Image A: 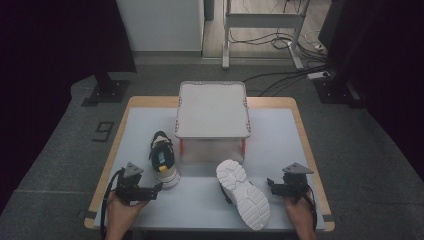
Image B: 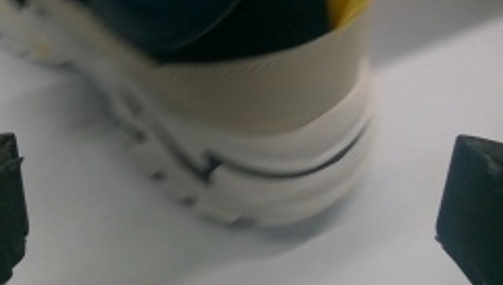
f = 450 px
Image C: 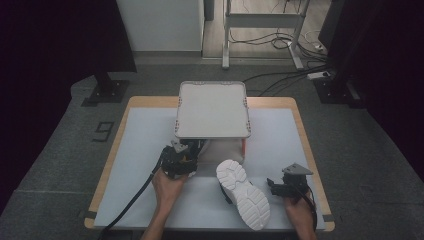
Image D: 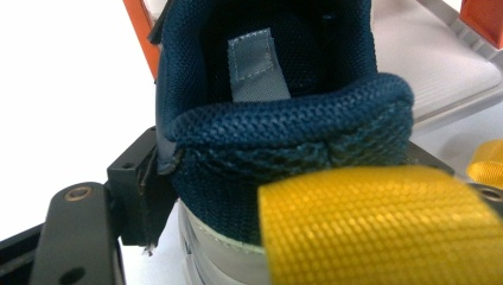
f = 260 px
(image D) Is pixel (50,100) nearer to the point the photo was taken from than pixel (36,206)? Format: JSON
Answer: {"value": false}
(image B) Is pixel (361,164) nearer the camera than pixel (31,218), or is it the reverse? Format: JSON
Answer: {"value": "pixel (31,218)"}
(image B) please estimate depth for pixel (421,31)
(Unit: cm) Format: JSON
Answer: {"value_cm": 21.4}
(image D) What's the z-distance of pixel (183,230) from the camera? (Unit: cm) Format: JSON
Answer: {"value_cm": 14.1}
